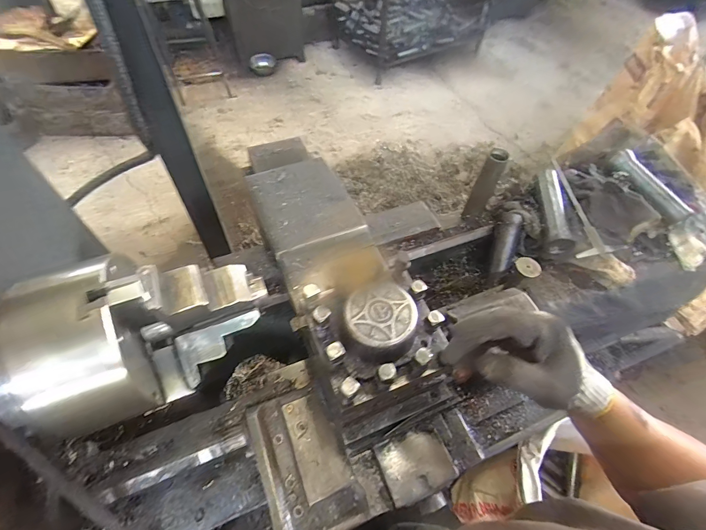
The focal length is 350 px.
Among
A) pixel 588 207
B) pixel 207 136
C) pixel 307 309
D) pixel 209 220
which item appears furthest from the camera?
pixel 207 136

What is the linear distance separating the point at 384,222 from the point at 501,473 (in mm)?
828

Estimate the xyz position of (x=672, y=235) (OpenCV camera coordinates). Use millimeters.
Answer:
(610, -57, 666)

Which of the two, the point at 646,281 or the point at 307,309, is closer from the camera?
the point at 307,309

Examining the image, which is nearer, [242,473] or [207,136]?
[242,473]

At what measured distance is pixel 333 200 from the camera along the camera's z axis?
2.360ft

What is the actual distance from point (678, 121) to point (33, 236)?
2.23 m

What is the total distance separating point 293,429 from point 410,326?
0.27m

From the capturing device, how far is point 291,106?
239.4 centimetres

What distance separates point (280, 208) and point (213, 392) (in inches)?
21.26

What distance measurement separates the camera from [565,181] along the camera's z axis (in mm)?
773

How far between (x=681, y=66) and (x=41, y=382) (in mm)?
2235

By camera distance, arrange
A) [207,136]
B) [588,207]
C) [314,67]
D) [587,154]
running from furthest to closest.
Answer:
[314,67], [207,136], [587,154], [588,207]

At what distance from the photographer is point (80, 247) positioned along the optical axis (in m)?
0.78

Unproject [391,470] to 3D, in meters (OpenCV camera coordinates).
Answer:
(0.054, 0.286, 0.490)

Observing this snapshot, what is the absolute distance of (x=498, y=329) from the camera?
318 millimetres

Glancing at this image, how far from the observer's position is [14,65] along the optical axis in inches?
68.10

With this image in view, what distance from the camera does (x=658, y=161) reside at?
33.44 inches

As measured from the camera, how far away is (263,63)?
7.970ft

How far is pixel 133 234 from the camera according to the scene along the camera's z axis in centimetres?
167.9

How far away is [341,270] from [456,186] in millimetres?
1450

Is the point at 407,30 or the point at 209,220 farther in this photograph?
the point at 407,30

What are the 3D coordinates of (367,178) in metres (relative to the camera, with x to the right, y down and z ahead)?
(0.079, -0.456, 1.878)
